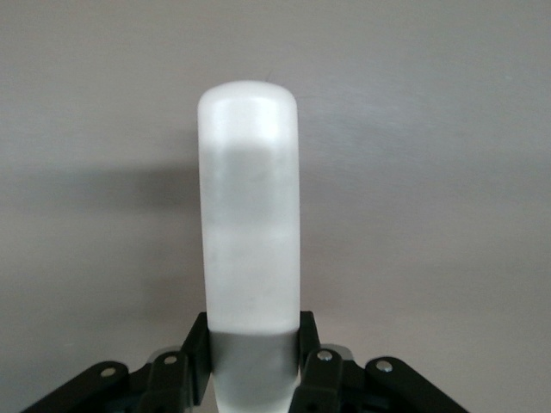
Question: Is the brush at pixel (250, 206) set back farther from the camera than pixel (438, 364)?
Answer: nope

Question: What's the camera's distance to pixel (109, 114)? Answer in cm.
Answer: approx. 21.9 cm

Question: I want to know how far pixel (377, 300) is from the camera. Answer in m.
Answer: approx. 0.243 m

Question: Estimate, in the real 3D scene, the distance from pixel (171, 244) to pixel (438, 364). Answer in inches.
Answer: approx. 8.6 in

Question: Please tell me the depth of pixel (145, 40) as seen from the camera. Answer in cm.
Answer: approx. 21.2 cm

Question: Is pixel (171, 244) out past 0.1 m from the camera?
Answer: yep

